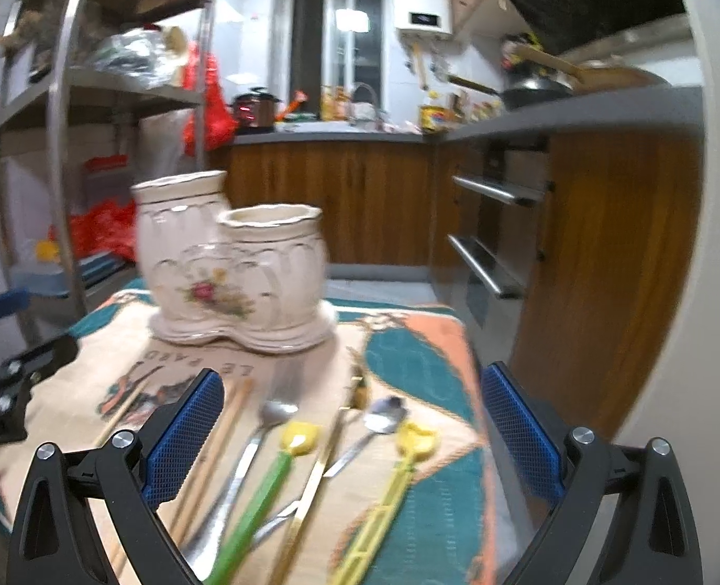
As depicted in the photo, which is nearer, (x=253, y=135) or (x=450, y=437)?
(x=450, y=437)

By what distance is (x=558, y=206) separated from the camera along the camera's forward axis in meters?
0.48

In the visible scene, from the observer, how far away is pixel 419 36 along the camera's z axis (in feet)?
5.30

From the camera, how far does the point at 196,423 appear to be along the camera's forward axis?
0.282 ft

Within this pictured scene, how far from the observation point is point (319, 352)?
281mm

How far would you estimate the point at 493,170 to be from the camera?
0.78m

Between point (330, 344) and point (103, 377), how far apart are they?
216 mm

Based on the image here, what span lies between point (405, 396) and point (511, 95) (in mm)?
1120

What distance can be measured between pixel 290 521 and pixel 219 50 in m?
2.15

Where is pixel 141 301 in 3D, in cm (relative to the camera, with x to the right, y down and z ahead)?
(-27.2, 1.4, 33.6)

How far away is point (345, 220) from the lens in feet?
5.37

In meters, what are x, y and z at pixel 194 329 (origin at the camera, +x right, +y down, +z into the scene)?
(-0.146, 0.034, 0.258)

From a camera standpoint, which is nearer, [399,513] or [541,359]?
[399,513]

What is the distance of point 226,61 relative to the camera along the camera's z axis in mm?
1500

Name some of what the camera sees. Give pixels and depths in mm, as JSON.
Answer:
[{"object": "gold-handled utensil", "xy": [311, 488], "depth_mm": 154}, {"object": "metal spoon", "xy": [254, 442], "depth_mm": 183}, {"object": "yellow-handled spoon", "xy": [385, 504], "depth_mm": 141}, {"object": "green-handled spoon", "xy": [259, 504], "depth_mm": 136}]

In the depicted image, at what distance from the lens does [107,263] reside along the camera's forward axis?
52.9cm

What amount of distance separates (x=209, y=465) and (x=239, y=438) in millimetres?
29
